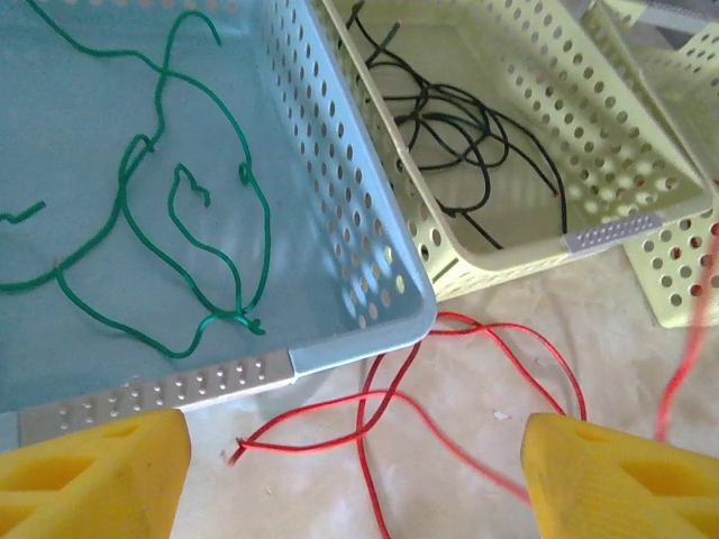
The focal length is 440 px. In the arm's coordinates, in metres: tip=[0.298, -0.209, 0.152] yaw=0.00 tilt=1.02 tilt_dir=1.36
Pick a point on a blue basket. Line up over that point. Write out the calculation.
Blue basket: pixel (338, 236)
Where the gripper would land: (260, 484)
Gap right in the image ≈ 0.024 m
Gap up in the image ≈ 0.124 m
Image right, in the arm's axes = (cos(yaw), sin(yaw)) = (cos(0.00), sin(0.00)) = (1.000, 0.000)
Image up, in the arm's axes = (-sin(yaw), cos(yaw)) = (0.000, 1.000)
Move = gap right × image right + gap up × image up = 0.024 × (1.000, 0.000) + 0.124 × (0.000, 1.000) = (0.024, 0.124) m
Goal = tip + move = (0.298, -0.209) + (0.024, 0.124) = (0.322, -0.085) m
Distance to move = √(0.024² + 0.124²) = 0.126 m
Lined up to begin with (within 0.02 m)? 0.126 ≥ 0.02, so no
